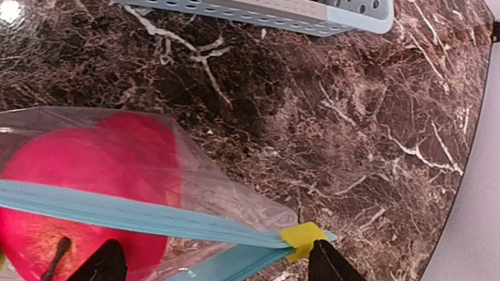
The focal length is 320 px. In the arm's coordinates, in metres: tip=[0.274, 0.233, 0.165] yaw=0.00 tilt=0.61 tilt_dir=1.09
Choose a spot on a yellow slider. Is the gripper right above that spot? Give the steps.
Yellow slider: pixel (302, 236)
Going straight down, the gripper lands at: (156, 178)
Offset right in the image ≈ 0.027 m
Offset up in the image ≈ 0.006 m (as if seen from straight overhead; perspective puts the point's pixel below the landing spot)
Image right, in the arm's axes = (cos(yaw), sin(yaw)) = (cos(0.00), sin(0.00)) = (1.000, 0.000)
Image up, in the arm's axes = (-sin(yaw), cos(yaw)) = (0.000, 1.000)
Move = offset right · image right + offset up · image up = 0.027 · (1.000, 0.000) + 0.006 · (0.000, 1.000) = (0.027, 0.006) m
Goal = tip + move = (0.274, 0.233) + (0.027, 0.006) = (0.301, 0.239) m
Distance to move = √(0.027² + 0.006²) = 0.028 m
Lined up (within 0.02 m)? 0.028 ≥ 0.02, so no
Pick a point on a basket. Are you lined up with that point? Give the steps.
Basket: pixel (300, 9)
Going straight down, the gripper lands at: (156, 178)
Offset right in the image ≈ 0.075 m
Offset up in the image ≈ 0.111 m
Image right, in the arm's axes = (cos(yaw), sin(yaw)) = (cos(0.00), sin(0.00)) = (1.000, 0.000)
Image up, in the arm's axes = (-sin(yaw), cos(yaw)) = (0.000, 1.000)
Move = offset right · image right + offset up · image up = 0.075 · (1.000, 0.000) + 0.111 · (0.000, 1.000) = (0.075, 0.111) m
Goal = tip + move = (0.274, 0.233) + (0.075, 0.111) = (0.349, 0.344) m
Distance to move = √(0.075² + 0.111²) = 0.134 m
Lined up (within 0.02 m)? 0.134 ≥ 0.02, so no
